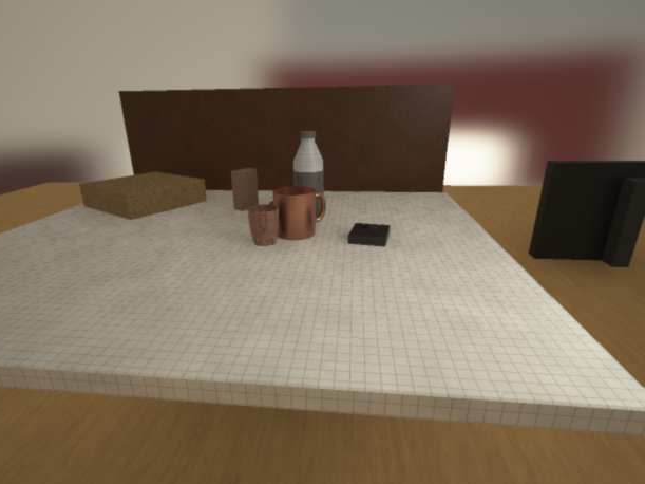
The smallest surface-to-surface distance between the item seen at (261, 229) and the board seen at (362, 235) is 13 cm.
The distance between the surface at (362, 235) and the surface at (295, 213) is 13 cm.
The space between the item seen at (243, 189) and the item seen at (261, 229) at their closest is 21 cm.
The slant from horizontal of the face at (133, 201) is 89 deg.
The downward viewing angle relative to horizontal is 20 deg.
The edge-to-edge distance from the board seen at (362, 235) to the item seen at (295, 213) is 6 cm.
